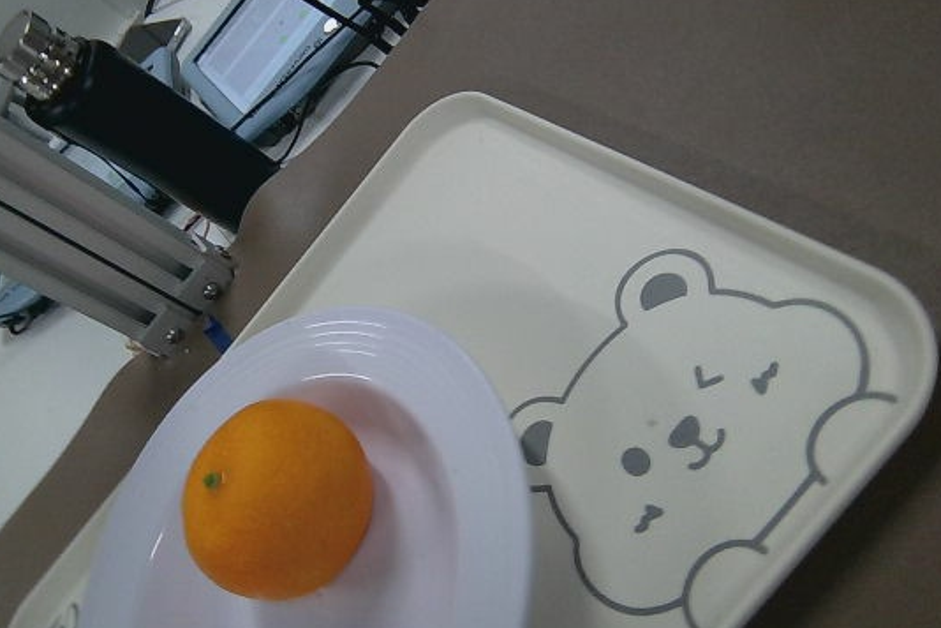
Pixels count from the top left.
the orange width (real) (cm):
7
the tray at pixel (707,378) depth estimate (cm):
27
